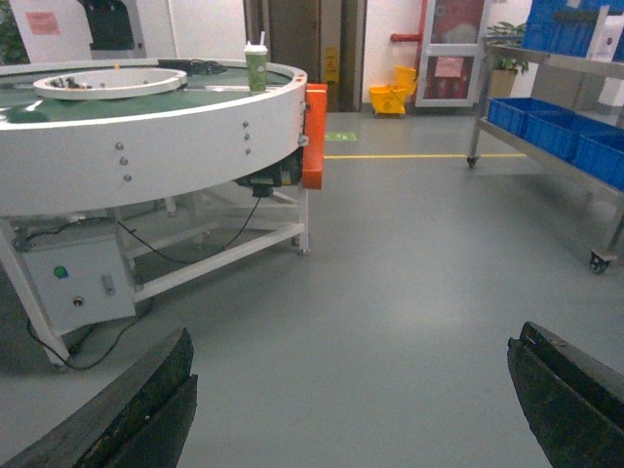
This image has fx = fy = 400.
### How far does the spot at pixel [298, 178] lie from the point of view of this shot? Give it in m. Use a full sentence.
The camera is separated from the spot at pixel [298, 178] by 1.69m.

### Estimate the true distance between the spot at pixel [45, 327] and the spot at pixel [600, 275]. Give it in m. Use a full sentence.
Measured point to point, the spot at pixel [45, 327] and the spot at pixel [600, 275] are 2.32m apart.

### Judge whether the spot at pixel [45, 327] lies more than 0.87m away from the camera.
yes

### Camera distance of the spot at pixel [47, 361]? Give it in m. Use a full sentence.
The range from the camera to the spot at pixel [47, 361] is 1.42m.

### what depth is the spot at pixel [243, 127] at
Give it in m. Use a full sentence.
Relative to the camera, the spot at pixel [243, 127] sits at a depth of 1.26m.

### How far do you reckon the spot at pixel [17, 262] is from the spot at pixel [47, 361]? Give it in m. Use a full sentence.
From the spot at pixel [17, 262] to the spot at pixel [47, 361] it is 0.47m.

